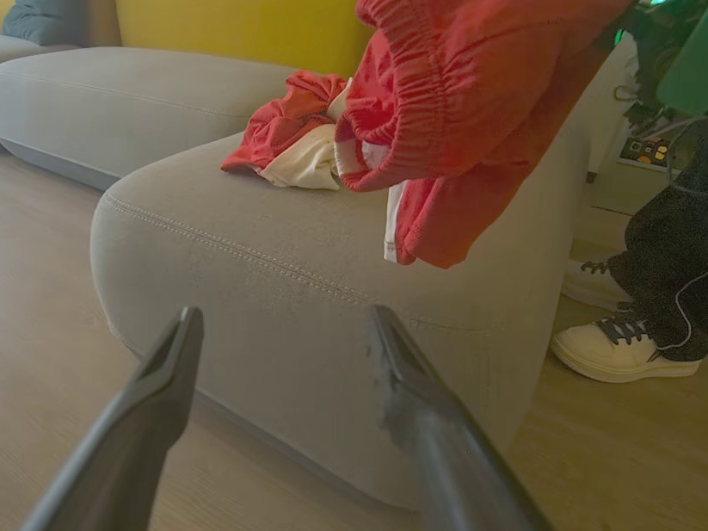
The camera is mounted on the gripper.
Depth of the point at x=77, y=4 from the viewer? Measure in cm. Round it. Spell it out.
One hundred forty-eight centimetres

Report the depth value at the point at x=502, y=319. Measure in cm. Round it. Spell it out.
Thirty-nine centimetres

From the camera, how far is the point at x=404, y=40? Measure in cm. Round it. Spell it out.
Fifteen centimetres

